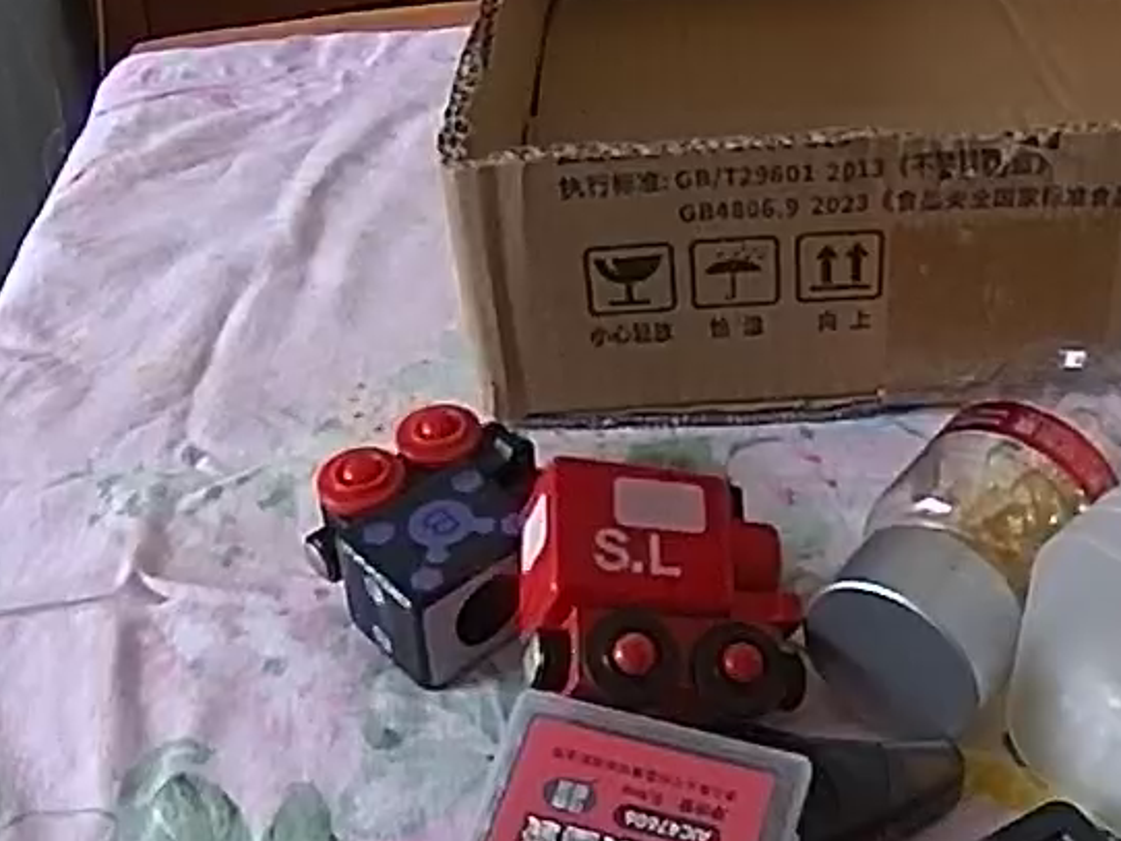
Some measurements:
### Measure the red toy train at <650, 577> to the cardboard box at <708, 187>, straight line. A rough figure will do. Answer in a sentence.
The cardboard box at <708, 187> lies at a distance from the red toy train at <650, 577> of about 10 cm.

### Find the true width of the red toy train. A rough figure will do. Answer in a sentence.
The real width of the red toy train is roughly 5 cm.

### How far is the red label at <1006, 420> from me, looking through this camera? A rough figure will do. Answer in a sentence.
In this image, the depth of the red label at <1006, 420> is roughly 31 cm.

